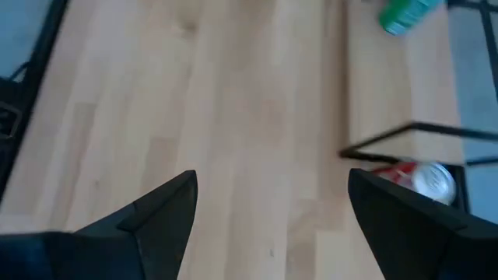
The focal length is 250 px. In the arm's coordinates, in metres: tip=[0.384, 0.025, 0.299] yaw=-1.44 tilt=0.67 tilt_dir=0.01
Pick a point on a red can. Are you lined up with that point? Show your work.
Red can: at (424, 179)
Where the gripper would land if lowered vertically: (237, 208)
Gap right in the image ≈ 0.228 m
Gap up in the image ≈ 0.032 m
Image right, in the arm's axes = (cos(yaw), sin(yaw)) = (cos(-1.44), sin(-1.44)) = (0.130, -0.991)
Image up, in the arm's axes = (-sin(yaw), cos(yaw)) = (0.991, 0.130)
Move = gap right × image right + gap up × image up = 0.228 × (0.130, -0.991) + 0.032 × (0.991, 0.130) = (0.061, -0.222) m
Target = tip + move = (0.384, 0.025) + (0.061, -0.222) = (0.445, -0.197) m
Length of the move = √(0.061² + (-0.222)²) = 0.230 m
Lined up (within 0.02 m)? 0.230 ≥ 0.02, so no
